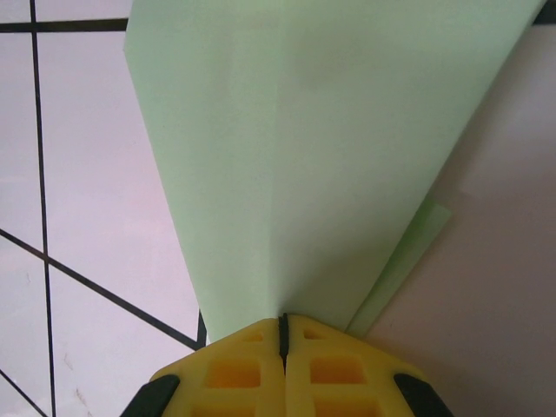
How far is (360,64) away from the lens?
6.8cm

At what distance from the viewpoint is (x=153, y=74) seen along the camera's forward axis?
10.0 centimetres

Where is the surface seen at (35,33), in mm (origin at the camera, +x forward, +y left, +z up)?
(136, 97, 71)

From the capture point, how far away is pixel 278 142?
0.08m

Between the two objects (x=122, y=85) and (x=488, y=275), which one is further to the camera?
(x=122, y=85)

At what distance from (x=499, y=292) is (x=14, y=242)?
0.694 ft

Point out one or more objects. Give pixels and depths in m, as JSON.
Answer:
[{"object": "green paper", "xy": [304, 156], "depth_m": 0.079}]

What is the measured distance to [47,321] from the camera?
0.17 metres

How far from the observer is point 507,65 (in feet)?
0.20

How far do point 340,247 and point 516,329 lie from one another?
0.124ft

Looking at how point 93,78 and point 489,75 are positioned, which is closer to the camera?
point 489,75

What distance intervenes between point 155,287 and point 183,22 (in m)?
0.09

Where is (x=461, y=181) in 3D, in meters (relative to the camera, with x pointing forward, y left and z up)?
(0.067, -0.036, 0.006)

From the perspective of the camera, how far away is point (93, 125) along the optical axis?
0.13 m

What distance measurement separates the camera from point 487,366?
0.07m

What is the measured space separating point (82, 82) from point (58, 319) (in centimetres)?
11.3

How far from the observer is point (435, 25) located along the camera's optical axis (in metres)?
0.06

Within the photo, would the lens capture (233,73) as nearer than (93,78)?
Yes
